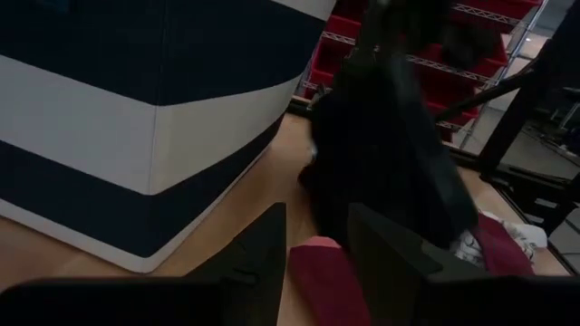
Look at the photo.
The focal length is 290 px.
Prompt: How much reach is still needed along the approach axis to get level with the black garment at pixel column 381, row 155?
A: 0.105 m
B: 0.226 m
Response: B: 0.226 m

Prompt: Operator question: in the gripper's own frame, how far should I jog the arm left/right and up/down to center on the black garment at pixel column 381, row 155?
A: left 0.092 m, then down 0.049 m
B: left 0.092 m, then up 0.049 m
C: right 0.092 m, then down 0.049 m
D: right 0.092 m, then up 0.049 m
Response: C: right 0.092 m, then down 0.049 m

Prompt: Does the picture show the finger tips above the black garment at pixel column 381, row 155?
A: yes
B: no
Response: B: no

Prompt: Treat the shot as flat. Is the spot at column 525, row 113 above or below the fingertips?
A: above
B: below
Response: A: above

